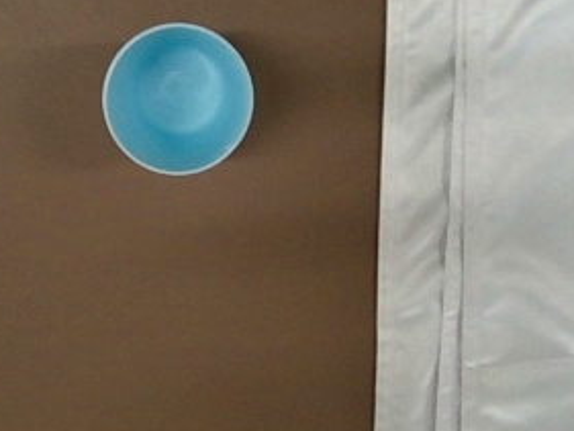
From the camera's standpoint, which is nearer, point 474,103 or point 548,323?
point 474,103

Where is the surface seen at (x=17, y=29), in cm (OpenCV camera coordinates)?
(-16.1, -11.1, 45.9)

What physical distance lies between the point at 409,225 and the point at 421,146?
0.167ft

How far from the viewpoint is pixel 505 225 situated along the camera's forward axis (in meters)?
0.52

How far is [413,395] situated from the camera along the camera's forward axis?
536 millimetres

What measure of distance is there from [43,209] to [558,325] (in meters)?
0.34

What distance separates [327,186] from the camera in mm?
502

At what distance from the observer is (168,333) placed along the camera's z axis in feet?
1.67

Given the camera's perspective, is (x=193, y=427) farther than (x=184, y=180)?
Yes

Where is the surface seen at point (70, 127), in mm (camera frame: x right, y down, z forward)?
(-133, -54, 476)

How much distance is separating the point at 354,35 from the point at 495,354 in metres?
0.23

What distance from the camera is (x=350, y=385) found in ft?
1.74

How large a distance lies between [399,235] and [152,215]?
157mm

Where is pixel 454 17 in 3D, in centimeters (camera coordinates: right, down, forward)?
(9.9, -11.9, 48.8)

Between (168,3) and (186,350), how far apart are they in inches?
8.64

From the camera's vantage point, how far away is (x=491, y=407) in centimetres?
54.4

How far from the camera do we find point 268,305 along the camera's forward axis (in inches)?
20.21

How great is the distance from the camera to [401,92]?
0.49 m

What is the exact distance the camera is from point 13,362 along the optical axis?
501 mm

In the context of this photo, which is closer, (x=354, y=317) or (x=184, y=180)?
(x=184, y=180)

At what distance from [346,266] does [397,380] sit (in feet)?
0.28
